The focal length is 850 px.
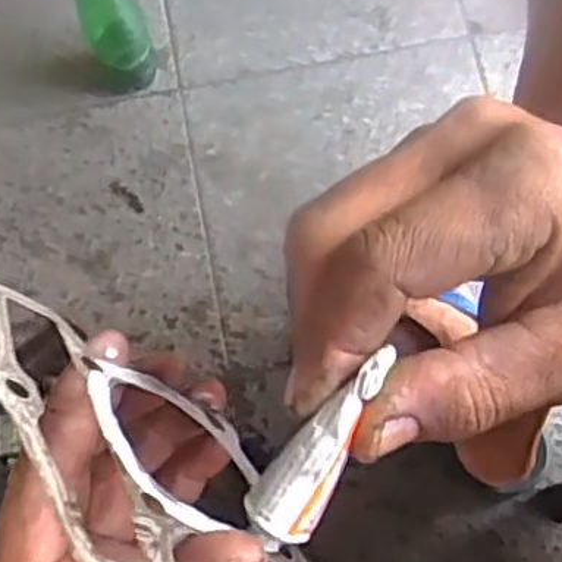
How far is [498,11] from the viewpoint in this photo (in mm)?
848

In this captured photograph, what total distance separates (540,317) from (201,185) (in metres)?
0.632

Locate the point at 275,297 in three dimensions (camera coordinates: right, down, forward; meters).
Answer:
(-0.005, 0.015, 0.785)

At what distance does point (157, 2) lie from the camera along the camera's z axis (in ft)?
2.883

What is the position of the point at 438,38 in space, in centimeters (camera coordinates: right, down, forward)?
(15.7, -24.3, 84.7)

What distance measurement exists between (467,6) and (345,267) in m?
0.731

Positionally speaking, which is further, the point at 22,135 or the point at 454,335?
the point at 22,135

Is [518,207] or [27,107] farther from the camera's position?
[27,107]

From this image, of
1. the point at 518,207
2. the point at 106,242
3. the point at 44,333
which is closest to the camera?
the point at 518,207

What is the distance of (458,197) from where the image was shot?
19.6 centimetres

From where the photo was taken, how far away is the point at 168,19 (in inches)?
34.36

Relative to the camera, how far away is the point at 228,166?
0.822 meters

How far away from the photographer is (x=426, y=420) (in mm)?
206

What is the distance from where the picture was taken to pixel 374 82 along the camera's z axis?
842 millimetres

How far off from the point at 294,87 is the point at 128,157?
0.177 metres

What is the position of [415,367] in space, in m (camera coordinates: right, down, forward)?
(0.033, 0.021, 0.207)

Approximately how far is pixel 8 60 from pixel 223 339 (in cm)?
37.8

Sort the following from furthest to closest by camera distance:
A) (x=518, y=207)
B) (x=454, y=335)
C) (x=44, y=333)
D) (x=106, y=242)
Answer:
(x=106, y=242) > (x=44, y=333) > (x=454, y=335) > (x=518, y=207)

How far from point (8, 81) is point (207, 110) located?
0.213 metres

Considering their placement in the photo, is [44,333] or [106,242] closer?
[44,333]

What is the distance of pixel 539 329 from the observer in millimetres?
212

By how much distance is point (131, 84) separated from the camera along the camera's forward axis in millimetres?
843

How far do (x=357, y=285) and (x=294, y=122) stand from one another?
2.135 ft
